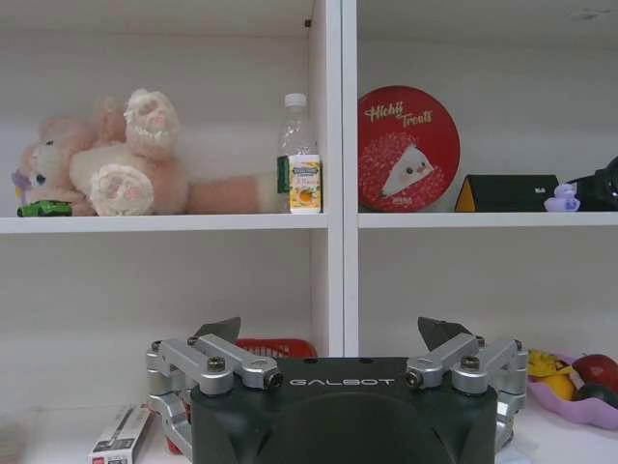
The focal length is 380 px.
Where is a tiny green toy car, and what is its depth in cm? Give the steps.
Position in the image: (43, 208)
Endpoints: (17, 209), (70, 208)
Size in pixels = √((70 - 17)² + (209 - 208)²) = 53 px
True size ≈ 7.6 cm
Depth = focal length · true size / size in pixels = 380 · 7.6 / 53 = 54.5 cm
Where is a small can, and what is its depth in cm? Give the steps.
Position in the image: (305, 176)
Endpoints: (290, 184), (320, 183)
Size in pixels = √((320 - 290)² + (184 - 183)²) = 30 px
True size ≈ 4.0 cm
Depth = focal length · true size / size in pixels = 380 · 4.0 / 30 = 50.7 cm
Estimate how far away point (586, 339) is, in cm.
78.2
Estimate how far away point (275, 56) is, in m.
0.69
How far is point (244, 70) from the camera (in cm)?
68.1
